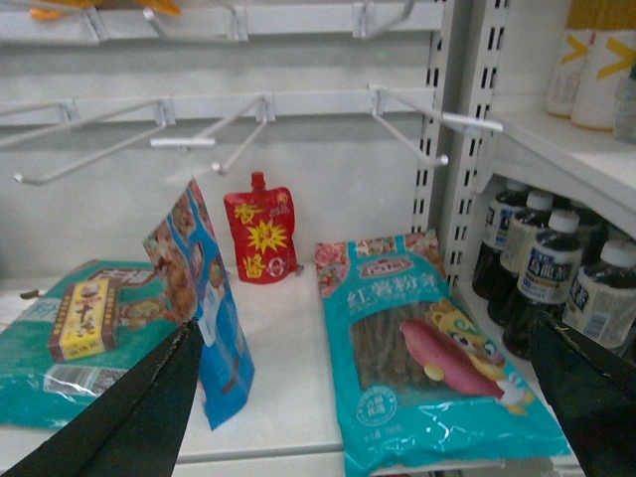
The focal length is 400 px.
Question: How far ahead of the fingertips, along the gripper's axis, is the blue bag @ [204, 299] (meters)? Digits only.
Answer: 0.215

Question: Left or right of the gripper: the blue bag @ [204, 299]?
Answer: left

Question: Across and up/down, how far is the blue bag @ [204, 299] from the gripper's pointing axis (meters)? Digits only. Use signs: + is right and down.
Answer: [-0.117, 0.154]

